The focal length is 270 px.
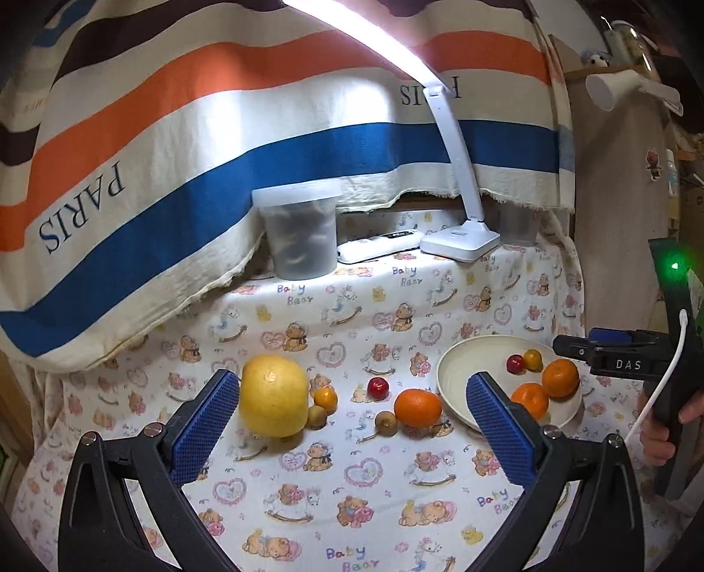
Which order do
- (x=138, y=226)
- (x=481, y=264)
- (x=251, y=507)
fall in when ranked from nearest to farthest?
(x=251, y=507) < (x=138, y=226) < (x=481, y=264)

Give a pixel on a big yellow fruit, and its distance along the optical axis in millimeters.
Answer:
(274,395), 230 millimeters

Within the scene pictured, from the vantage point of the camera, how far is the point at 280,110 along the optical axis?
0.278 meters

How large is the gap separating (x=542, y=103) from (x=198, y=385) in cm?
58.5

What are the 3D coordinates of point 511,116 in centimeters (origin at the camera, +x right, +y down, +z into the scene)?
(21.0, -23.1, 24.9)

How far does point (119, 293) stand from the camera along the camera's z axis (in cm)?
19.9

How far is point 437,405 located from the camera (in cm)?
24.9

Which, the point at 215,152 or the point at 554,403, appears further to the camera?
the point at 554,403

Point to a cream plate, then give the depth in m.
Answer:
(458,365), 0.337 m

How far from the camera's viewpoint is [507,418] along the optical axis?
72 mm

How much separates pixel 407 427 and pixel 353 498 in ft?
0.338

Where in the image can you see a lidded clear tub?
(302, 233)

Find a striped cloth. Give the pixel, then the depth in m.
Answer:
[220, 145], 0.213 m

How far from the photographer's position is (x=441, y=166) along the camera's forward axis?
14.10 inches

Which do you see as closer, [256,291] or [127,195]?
[127,195]

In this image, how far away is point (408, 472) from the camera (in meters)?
0.209

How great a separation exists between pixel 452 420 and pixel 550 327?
0.835ft

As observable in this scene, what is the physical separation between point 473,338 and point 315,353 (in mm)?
225

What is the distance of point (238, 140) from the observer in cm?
23.6

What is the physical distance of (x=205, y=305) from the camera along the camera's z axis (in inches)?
10.49

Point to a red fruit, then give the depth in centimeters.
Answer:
(377, 387), 30.8 centimeters

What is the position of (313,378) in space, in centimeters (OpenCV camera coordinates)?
(-4.6, 10.4, 31.9)

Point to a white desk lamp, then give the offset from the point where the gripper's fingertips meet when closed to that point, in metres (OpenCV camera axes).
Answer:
(460,240), offset (0.147, -0.105, 0.204)
